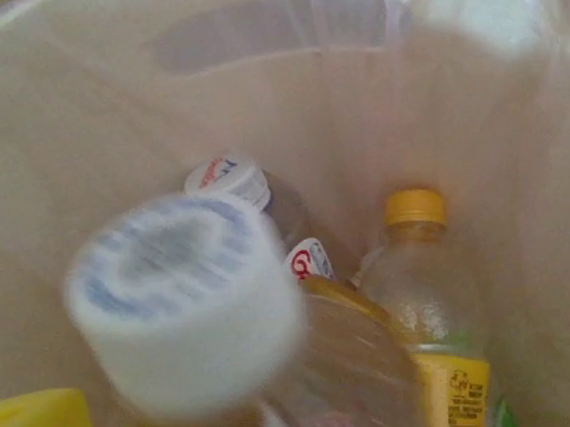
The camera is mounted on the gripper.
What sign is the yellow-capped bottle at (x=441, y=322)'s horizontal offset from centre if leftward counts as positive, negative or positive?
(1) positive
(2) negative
(2)
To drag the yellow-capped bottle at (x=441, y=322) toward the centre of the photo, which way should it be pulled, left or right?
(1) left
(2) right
(1)
